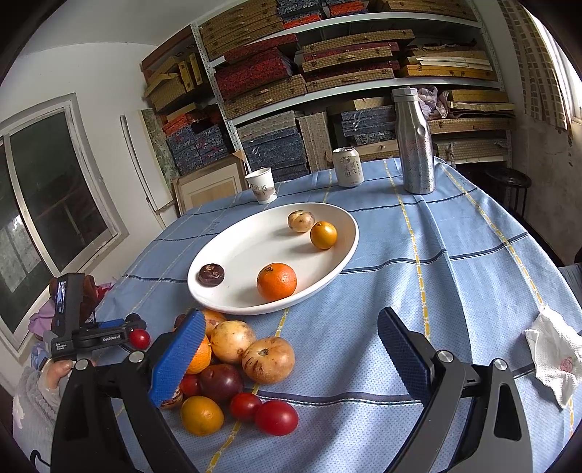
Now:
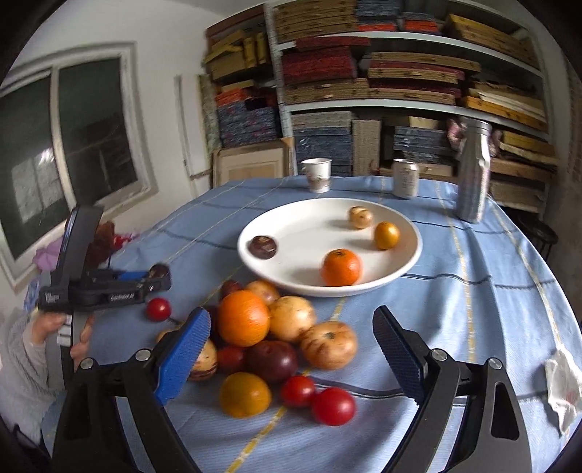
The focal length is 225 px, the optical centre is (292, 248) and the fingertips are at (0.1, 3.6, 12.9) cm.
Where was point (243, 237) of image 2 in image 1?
[192, 270]
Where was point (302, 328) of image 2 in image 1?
[239, 349]
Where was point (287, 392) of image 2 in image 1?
[234, 409]
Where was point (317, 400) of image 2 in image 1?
[259, 413]
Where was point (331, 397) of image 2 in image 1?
[271, 409]
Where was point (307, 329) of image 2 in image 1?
[245, 349]
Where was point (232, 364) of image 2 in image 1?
[190, 390]
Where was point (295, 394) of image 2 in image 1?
[241, 410]
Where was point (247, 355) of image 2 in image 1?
[199, 380]
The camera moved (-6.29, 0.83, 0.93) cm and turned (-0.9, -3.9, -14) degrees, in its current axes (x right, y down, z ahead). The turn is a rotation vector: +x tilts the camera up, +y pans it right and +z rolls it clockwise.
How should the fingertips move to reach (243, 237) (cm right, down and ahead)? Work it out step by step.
In image 1: (192, 270)
Lens distortion: too large to triangulate
Depth by eye ≈ 31.7 cm
Right of the camera = (x - centre x) × depth / focal length = (243 - 292) × 31.7 / 225 = -6.9 cm
Down from the camera = (y - centre y) × depth / focal length = (237 - 248) × 31.7 / 225 = -1.5 cm
Offset = (right, down, depth) - fingertips = (-6.9, -1.5, 31.7) - (0.1, 3.6, 12.9) = (-7.0, -5.1, 18.8) cm
Between the fingers? no
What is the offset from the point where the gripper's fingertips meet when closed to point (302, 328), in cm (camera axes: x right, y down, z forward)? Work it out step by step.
In image 1: (239, 349)
Lens distortion: too large to triangulate
Depth by eye ≈ 18.1 cm
Right of the camera ≈ 0.8 cm
Down from the camera ≈ 6.8 cm
Offset = (right, down, depth) - fingertips = (0.8, 6.8, 18.1) - (0.1, 3.6, 12.9) = (0.7, 3.2, 5.2) cm
Between the fingers? no
